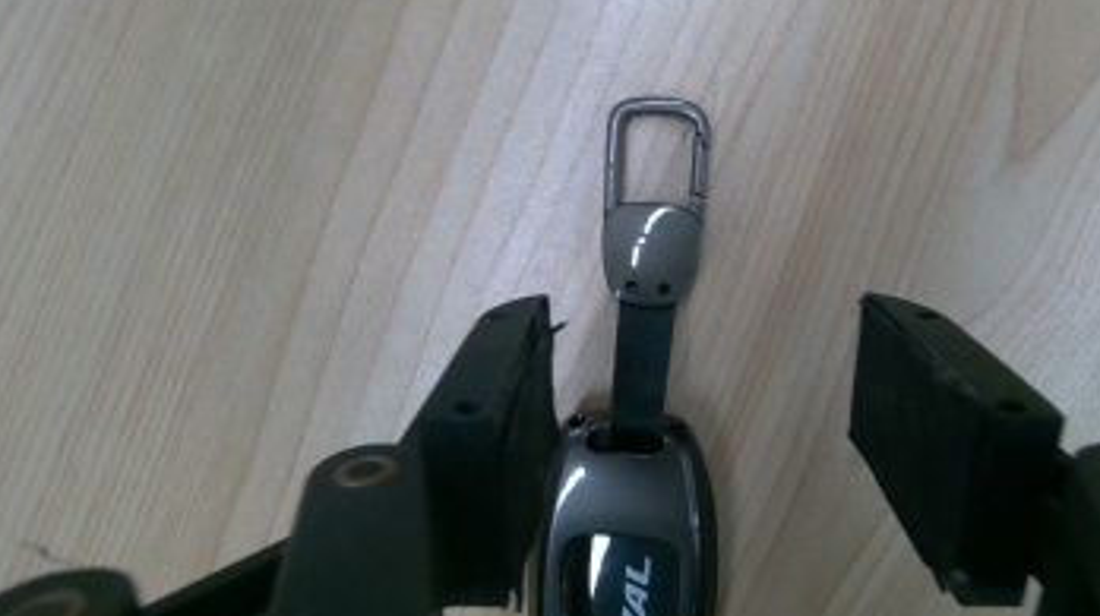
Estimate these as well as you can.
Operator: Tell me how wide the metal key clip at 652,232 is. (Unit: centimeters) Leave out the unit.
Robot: 2.0
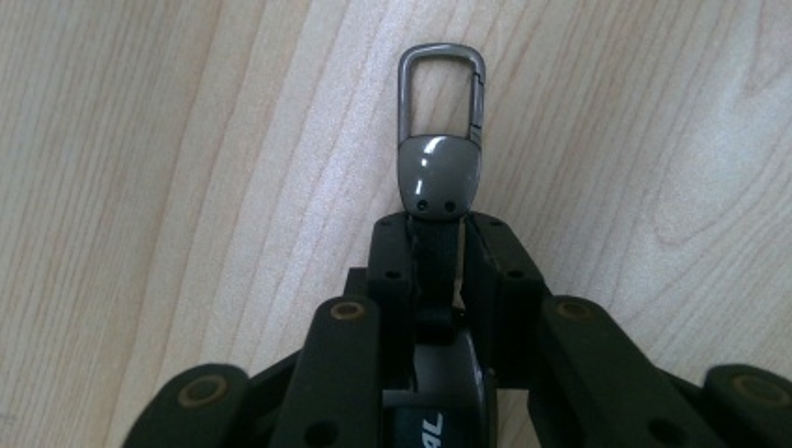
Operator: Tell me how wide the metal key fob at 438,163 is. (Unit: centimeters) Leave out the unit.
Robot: 2.0
